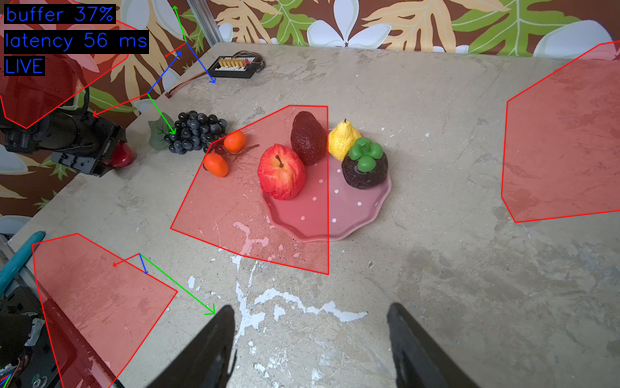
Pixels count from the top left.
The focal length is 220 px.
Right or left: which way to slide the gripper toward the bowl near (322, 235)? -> Right
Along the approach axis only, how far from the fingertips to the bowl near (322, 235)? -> 7.1 inches
